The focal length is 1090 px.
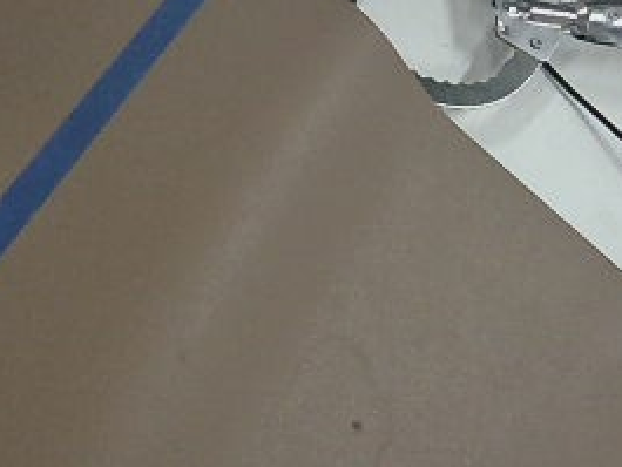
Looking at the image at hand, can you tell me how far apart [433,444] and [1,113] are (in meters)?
0.166

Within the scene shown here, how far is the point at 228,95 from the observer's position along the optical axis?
1.137 ft

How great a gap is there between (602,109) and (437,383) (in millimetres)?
291

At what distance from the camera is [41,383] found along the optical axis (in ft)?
0.965

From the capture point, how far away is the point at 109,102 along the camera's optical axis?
32.5 cm

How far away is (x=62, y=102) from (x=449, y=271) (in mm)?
141

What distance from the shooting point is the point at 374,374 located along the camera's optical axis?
34.7cm

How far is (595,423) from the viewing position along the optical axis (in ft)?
1.266

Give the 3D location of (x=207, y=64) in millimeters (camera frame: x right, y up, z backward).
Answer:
(-33, 54, -346)

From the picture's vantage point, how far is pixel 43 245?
0.998ft

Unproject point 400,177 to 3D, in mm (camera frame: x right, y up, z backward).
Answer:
(30, 19, -373)

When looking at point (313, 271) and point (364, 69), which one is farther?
point (364, 69)

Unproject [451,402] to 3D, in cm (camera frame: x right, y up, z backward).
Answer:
(4.5, -5.4, -35.8)

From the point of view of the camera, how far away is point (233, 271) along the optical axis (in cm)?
33.1

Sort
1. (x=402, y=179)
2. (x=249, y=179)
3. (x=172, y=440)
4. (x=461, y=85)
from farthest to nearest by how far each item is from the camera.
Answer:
(x=461, y=85) > (x=402, y=179) > (x=249, y=179) > (x=172, y=440)

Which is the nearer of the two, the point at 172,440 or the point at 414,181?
the point at 172,440

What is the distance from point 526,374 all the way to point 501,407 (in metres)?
0.017

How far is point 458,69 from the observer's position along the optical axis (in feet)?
1.797

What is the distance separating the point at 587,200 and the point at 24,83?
344mm

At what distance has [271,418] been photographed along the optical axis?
32.5cm

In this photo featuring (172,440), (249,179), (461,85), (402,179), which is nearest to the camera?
(172,440)

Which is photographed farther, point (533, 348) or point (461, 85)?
point (461, 85)

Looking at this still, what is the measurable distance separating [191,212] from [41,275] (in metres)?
0.050
